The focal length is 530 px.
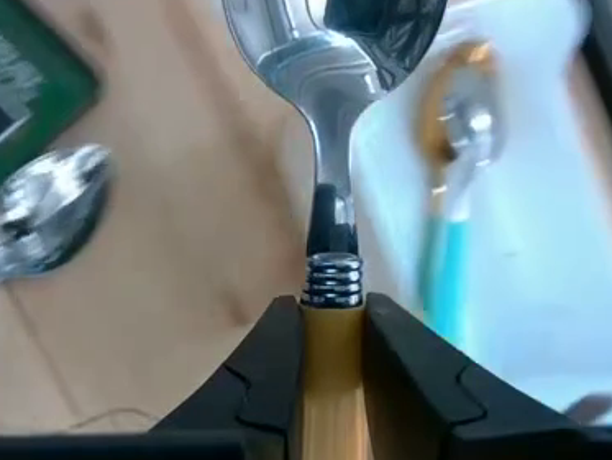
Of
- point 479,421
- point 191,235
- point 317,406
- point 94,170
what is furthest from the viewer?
point 191,235

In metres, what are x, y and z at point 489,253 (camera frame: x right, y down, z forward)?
(0.105, 0.014, 0.312)

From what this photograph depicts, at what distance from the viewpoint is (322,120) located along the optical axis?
10.7cm

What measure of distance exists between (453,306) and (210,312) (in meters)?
0.121

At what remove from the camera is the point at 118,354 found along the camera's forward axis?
0.760 feet

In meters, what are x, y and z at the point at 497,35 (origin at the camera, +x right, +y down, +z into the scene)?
(0.095, -0.096, 0.269)

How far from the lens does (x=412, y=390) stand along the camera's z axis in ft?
0.243

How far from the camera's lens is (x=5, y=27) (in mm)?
197

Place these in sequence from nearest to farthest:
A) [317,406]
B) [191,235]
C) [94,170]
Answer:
[317,406], [94,170], [191,235]

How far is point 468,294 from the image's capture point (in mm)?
302

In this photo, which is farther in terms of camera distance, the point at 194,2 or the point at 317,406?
the point at 194,2

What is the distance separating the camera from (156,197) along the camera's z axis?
244 mm

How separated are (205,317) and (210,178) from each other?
6.6cm

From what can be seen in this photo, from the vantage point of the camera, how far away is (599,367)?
10.82 inches

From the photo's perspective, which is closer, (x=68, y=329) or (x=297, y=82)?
(x=297, y=82)

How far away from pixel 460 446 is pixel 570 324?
0.279 metres

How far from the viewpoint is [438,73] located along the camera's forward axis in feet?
0.887

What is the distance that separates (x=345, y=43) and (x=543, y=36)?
0.200 meters

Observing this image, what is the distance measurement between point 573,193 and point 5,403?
29.1 cm

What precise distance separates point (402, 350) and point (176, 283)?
178 mm

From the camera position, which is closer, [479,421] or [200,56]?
[479,421]

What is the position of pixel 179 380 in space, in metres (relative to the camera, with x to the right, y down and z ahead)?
(-0.057, 0.068, 0.241)

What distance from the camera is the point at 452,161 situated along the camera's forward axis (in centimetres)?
29.8
